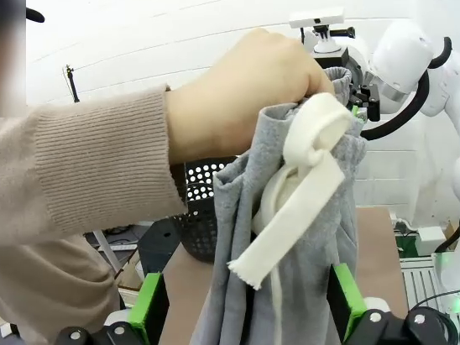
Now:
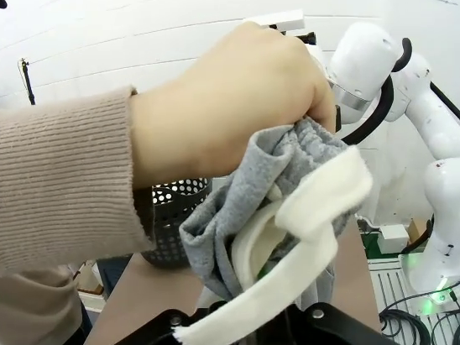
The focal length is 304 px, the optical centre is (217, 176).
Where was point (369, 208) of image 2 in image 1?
[408, 209]
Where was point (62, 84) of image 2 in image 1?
[107, 89]
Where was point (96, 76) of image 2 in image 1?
[140, 82]
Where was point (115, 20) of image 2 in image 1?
[156, 28]
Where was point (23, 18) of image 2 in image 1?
[66, 26]
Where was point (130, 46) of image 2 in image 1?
[172, 52]
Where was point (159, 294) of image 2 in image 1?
[200, 284]
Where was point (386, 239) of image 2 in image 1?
[423, 241]
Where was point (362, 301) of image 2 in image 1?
[391, 295]
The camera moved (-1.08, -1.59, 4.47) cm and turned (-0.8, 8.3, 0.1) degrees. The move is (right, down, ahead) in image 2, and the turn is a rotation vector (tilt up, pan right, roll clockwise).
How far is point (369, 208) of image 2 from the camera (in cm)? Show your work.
Match in image 1: (408, 209)
Lens distortion: too large to triangulate
Depth ≈ 179.5 cm
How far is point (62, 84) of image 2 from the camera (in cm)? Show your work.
Match in image 1: (107, 89)
Lens distortion: too large to triangulate
Depth ≈ 180.0 cm
